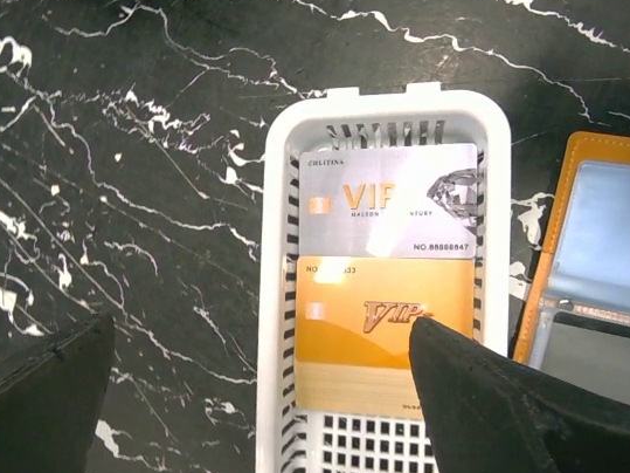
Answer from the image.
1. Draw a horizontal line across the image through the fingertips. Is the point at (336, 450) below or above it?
below
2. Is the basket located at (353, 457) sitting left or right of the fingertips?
right
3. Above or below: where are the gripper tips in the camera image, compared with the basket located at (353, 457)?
above
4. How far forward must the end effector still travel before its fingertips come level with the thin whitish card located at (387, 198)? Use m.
0.103m
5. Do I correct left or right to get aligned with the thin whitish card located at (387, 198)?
right
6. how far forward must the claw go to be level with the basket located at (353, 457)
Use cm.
1.3cm
